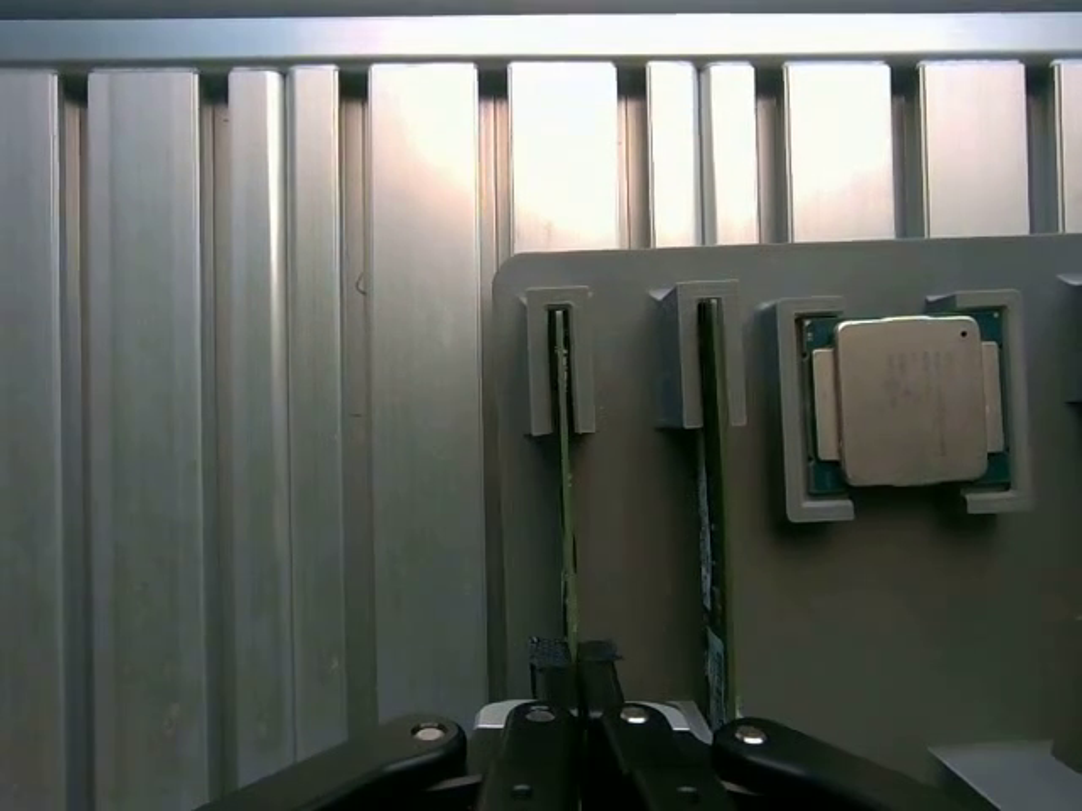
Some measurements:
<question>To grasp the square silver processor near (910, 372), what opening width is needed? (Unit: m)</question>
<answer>0.038 m</answer>
